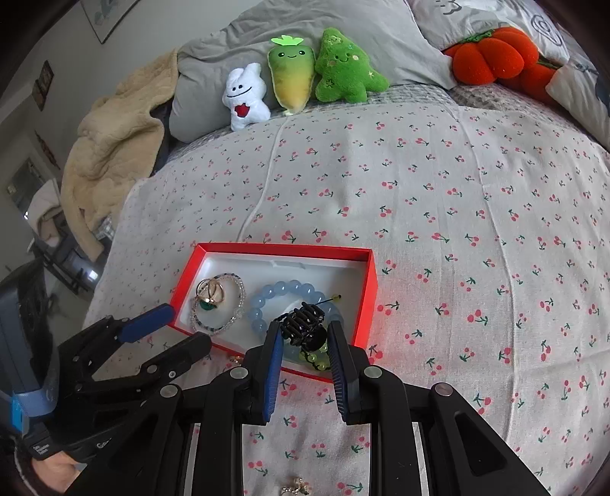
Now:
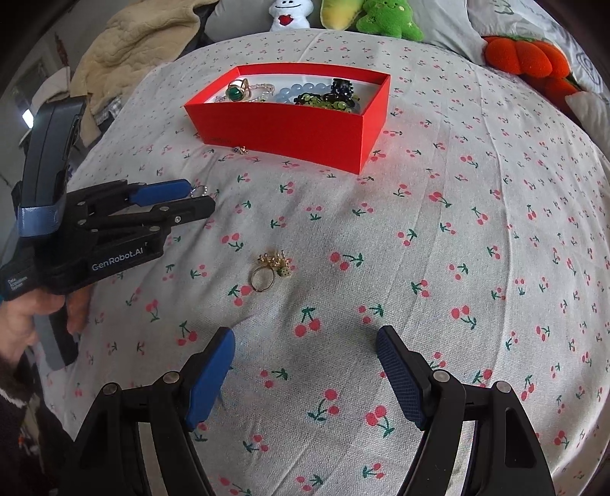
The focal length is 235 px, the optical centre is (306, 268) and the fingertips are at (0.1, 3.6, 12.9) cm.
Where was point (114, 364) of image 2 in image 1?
out of view
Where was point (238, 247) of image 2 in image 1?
[264, 472]
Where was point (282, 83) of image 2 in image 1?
[252, 271]
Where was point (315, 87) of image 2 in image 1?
[288, 287]
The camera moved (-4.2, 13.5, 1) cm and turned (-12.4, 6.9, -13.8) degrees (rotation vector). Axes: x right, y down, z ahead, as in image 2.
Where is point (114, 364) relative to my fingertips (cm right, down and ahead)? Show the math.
Match in image 1: out of view, so can't triangulate
Depth ~ 11.5 cm
Right of the camera ~ -13.6 cm
Down from the camera ~ 6.8 cm
Offset = (right, down, depth) - fingertips = (-13.6, 6.8, 11.5) - (0.1, 3.6, 12.9) = (-13.7, 3.2, -1.4) cm
Would the fingertips close on that exact spot? no
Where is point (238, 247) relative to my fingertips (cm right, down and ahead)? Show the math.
Match in image 1: (264, 472)
Lens distortion: too large to triangulate
Depth ~ 15.1 cm
Right of the camera = (x - centre x) * depth / focal length = (238 - 306) * 15.1 / 235 = -4.4 cm
Down from the camera = (y - centre y) * depth / focal length = (247 - 268) * 15.1 / 235 = -1.3 cm
Offset = (right, down, depth) - fingertips = (-4.4, -1.3, 15.1) - (0.1, 3.6, 12.9) = (-4.5, -4.9, 2.2) cm
Would the fingertips close on that exact spot? no
